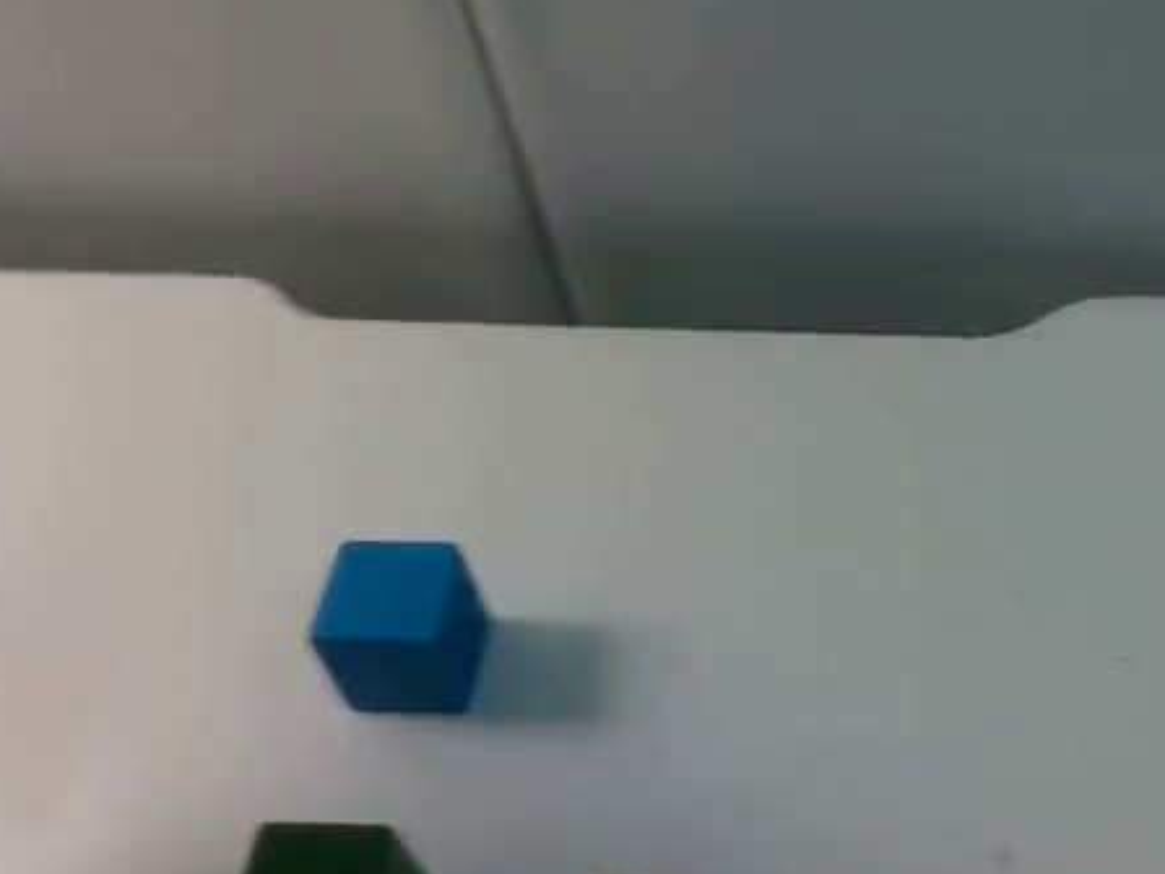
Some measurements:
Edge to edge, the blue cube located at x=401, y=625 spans 0.07m.
